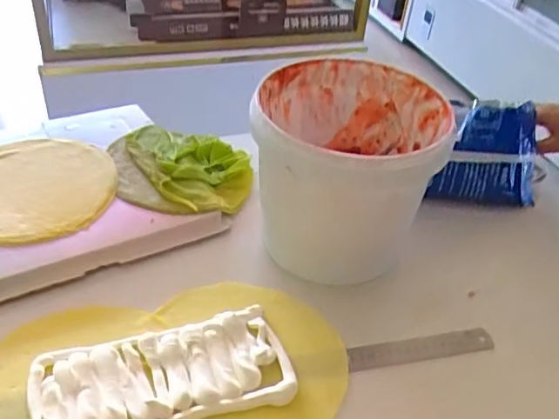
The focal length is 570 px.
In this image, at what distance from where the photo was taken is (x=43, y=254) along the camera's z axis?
60.0 centimetres

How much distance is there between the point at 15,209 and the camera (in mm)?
663

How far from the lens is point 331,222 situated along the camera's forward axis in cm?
58.8

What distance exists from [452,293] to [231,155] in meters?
0.345

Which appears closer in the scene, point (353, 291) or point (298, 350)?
point (298, 350)

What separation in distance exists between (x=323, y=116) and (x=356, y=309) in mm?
240

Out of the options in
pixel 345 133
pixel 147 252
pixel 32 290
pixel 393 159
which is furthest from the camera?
pixel 345 133

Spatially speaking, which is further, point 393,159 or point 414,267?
point 414,267

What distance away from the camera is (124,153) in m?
0.749

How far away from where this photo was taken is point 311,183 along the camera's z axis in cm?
53.2

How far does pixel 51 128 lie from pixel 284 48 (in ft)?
4.180

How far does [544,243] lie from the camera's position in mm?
747

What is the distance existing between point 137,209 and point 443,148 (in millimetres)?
357

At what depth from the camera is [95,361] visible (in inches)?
20.96

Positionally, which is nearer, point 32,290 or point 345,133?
point 32,290

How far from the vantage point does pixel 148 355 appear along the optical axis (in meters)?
0.542

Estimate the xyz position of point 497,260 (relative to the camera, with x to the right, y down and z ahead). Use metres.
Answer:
(0.276, 0.065, 0.717)

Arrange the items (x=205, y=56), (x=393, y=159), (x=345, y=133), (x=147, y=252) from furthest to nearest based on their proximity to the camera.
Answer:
1. (x=205, y=56)
2. (x=345, y=133)
3. (x=147, y=252)
4. (x=393, y=159)

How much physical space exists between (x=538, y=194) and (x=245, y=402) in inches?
21.18

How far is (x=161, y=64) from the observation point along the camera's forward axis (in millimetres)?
1710

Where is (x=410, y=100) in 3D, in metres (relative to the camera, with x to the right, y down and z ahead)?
(0.153, -0.128, 0.661)

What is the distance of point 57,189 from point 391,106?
0.418m

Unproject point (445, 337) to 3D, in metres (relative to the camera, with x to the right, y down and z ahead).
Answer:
(0.176, 0.136, 0.602)
